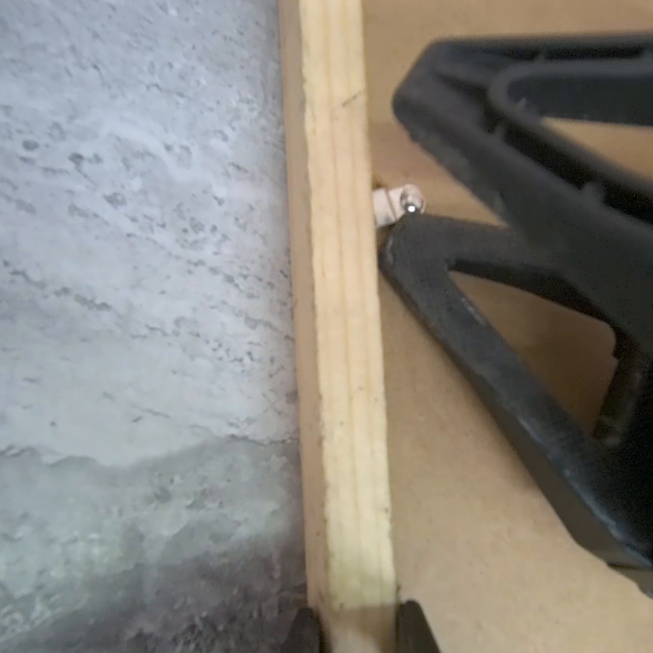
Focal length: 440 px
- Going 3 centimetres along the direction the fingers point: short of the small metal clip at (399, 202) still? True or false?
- true
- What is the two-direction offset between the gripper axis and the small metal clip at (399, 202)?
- right 1.2 centimetres / up 7.6 centimetres
